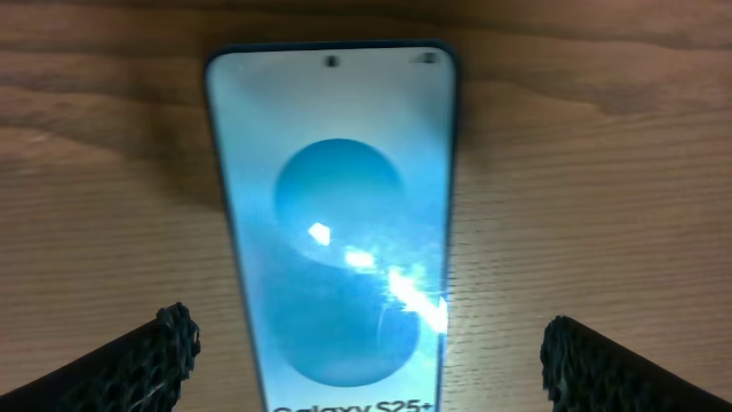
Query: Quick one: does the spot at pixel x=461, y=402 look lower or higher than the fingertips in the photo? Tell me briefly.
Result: The spot at pixel x=461, y=402 is lower in the photo.
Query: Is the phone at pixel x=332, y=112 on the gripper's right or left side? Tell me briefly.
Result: Looks like left.
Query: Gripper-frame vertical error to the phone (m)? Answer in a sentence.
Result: I'd say 0.048 metres up.
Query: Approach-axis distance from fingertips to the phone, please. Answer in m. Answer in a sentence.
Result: The phone is 0.042 metres ahead.
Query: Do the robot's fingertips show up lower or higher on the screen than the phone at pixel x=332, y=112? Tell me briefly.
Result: In the picture, the robot's fingertips appear lower than the phone at pixel x=332, y=112.
